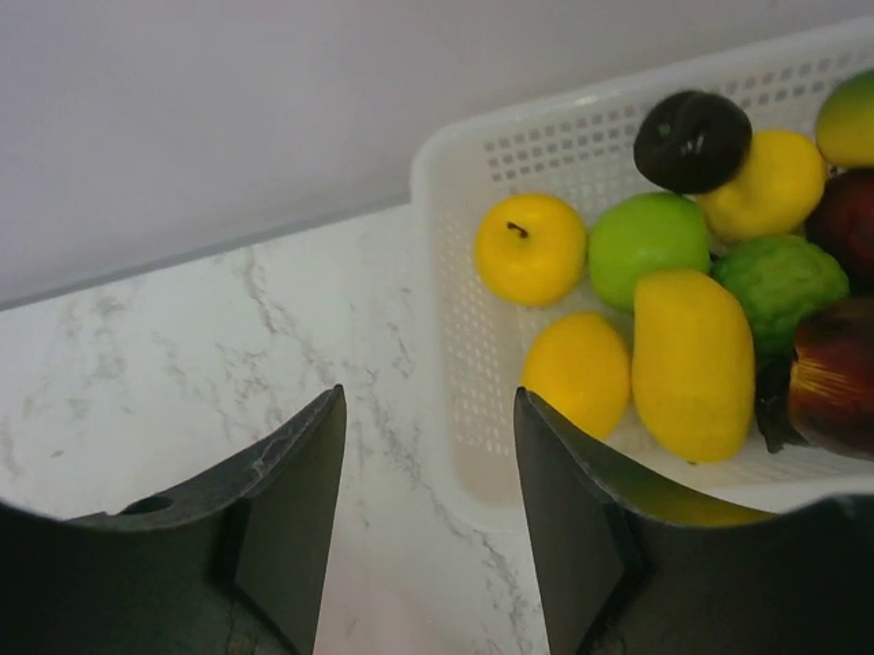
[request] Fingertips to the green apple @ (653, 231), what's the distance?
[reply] 23.7 cm.
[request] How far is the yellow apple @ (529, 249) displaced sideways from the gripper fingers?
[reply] 6.5 cm right.
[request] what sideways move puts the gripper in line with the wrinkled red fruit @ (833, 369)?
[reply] 18.1 cm right.
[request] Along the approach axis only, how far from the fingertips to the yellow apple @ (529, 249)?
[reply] 18.4 cm.
